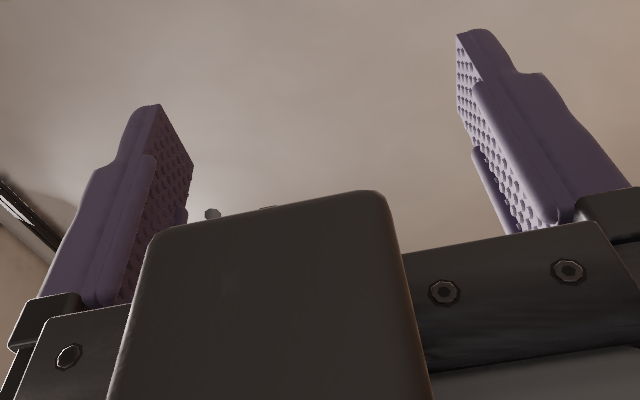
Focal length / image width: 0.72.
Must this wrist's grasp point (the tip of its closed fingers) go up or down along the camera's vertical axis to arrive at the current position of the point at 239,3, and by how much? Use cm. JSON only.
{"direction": "up", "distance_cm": 45.8}

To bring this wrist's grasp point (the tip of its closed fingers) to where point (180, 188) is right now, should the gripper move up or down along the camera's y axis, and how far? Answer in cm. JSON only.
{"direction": "down", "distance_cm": 2.8}

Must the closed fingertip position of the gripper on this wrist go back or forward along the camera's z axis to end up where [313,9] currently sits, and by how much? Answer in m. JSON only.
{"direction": "forward", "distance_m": 1.002}

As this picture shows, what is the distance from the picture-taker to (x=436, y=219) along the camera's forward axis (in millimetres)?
1799

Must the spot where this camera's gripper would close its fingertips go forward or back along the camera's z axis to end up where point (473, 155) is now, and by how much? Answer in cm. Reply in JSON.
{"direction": "back", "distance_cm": 1.9}

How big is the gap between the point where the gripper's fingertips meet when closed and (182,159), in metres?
0.048

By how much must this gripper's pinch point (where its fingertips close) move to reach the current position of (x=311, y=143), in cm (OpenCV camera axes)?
(-2.5, -15.3, 135.6)

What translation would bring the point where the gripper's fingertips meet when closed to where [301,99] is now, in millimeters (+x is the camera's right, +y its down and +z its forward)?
(-52, -267, 1220)

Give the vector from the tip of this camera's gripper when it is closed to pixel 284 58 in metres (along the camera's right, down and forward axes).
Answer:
(-0.095, -0.356, 1.114)

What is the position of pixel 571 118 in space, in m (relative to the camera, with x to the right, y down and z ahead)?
(0.056, -0.018, 0.103)

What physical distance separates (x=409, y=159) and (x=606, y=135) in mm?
605

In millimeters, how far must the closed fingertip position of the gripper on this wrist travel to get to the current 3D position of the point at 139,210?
67

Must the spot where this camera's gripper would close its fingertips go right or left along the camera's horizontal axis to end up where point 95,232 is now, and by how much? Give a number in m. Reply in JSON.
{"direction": "left", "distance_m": 0.051}

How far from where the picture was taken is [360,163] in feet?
5.168

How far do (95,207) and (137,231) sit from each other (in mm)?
12

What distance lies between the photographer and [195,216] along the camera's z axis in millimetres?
1841

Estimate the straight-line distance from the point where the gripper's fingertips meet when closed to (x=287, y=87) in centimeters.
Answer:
122.8

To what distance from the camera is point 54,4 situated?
3.846 ft

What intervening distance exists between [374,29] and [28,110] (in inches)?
43.06

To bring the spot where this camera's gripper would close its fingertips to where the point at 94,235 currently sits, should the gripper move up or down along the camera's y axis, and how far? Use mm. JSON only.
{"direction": "down", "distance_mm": 40}
